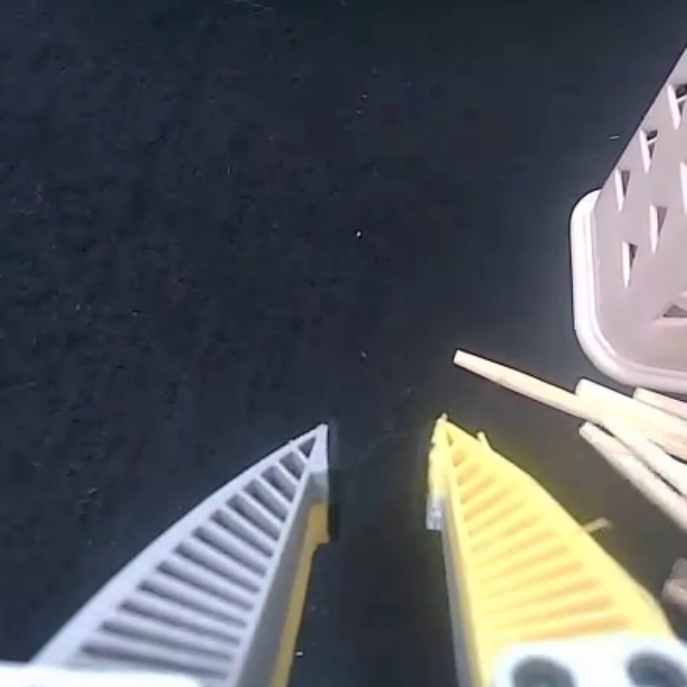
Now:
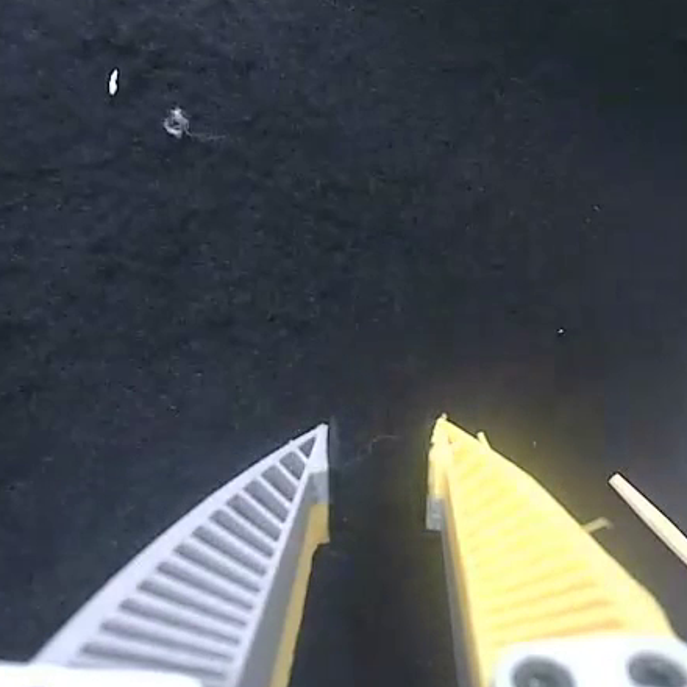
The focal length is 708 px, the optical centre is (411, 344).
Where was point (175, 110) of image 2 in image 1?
out of view
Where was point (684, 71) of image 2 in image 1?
out of view
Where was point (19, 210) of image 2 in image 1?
out of view
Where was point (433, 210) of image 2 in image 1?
[185, 163]
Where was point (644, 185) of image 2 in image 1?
[409, 53]
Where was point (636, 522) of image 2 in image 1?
[496, 386]
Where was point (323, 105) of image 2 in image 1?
[31, 103]
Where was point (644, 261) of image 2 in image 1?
[431, 129]
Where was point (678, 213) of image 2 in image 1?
[455, 67]
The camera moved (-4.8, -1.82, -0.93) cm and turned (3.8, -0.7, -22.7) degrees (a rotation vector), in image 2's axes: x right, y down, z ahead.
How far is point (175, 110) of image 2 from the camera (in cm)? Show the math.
In image 1: out of view, so can't triangulate
Estimated depth: about 20.3 cm
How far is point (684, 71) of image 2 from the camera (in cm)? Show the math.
In image 1: out of view, so can't triangulate
Estimated depth: about 30.3 cm
